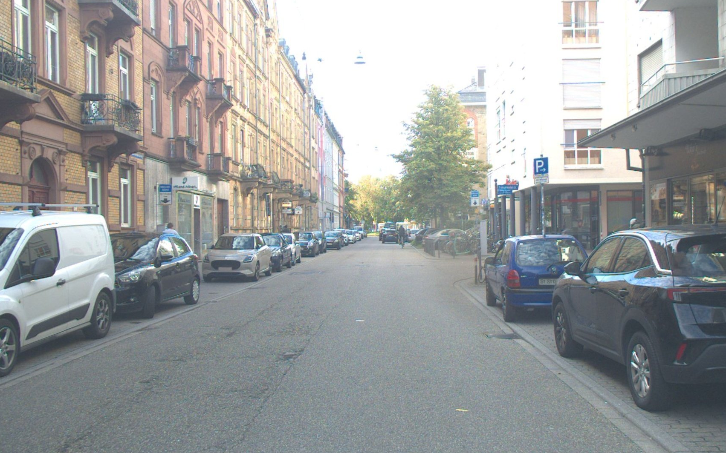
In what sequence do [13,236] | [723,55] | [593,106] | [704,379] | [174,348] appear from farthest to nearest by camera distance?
[593,106], [723,55], [174,348], [13,236], [704,379]

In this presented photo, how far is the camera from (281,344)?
9.15 meters

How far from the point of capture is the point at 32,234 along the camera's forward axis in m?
8.52

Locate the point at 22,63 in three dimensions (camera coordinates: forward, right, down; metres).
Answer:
(17.68, -8.64, -3.95)

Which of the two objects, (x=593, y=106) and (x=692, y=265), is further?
(x=593, y=106)

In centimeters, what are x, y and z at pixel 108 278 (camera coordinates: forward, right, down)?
(1042, -383, 74)

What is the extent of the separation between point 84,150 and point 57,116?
173 centimetres

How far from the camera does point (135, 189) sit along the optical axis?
80.7 feet

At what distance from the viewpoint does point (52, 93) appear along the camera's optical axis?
18.3 metres

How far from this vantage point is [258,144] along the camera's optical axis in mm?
48851

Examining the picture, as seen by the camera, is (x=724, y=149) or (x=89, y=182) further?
(x=89, y=182)

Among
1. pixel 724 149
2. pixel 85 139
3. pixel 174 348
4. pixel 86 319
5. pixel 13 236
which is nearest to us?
pixel 13 236

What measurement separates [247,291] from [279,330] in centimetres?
834

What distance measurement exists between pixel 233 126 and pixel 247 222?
6344mm

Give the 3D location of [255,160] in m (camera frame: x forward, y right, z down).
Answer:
(46.82, -7.29, -4.25)

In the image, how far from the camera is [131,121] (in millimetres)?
21693

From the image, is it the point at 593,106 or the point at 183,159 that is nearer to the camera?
the point at 183,159

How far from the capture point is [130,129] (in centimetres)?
2415

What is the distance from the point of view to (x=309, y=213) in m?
79.1

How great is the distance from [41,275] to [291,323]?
420cm

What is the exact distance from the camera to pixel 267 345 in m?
9.20

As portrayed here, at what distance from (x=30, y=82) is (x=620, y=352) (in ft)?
47.2

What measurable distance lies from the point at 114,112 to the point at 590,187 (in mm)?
23445
